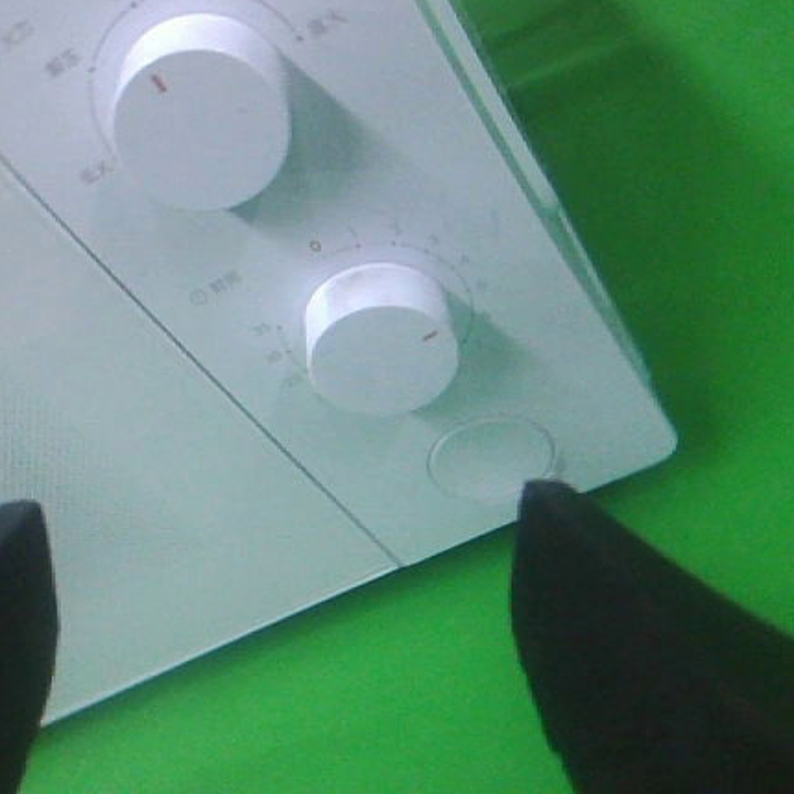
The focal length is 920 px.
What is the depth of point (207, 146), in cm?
18.5
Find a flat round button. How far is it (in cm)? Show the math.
Location: (493, 455)
Edge pixels: (428, 469), (555, 453)
Apparent size = √((555 − 428)² + (469 − 453)²) = 128 px
Physical size ≈ 3.5 cm
Distance from the camera = focal length × physical size ÷ apparent size = 920 × 3.5 ÷ 128 = 25.2 cm
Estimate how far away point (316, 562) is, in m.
0.285
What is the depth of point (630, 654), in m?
0.090
